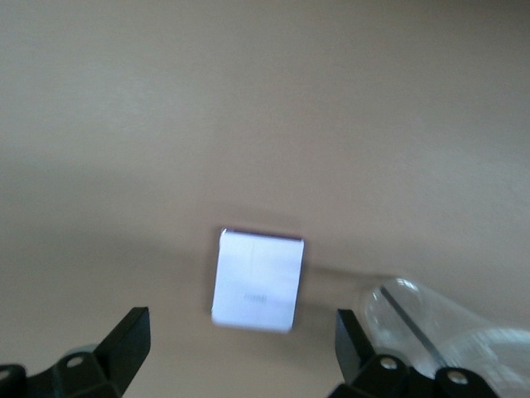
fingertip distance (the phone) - 12 cm.
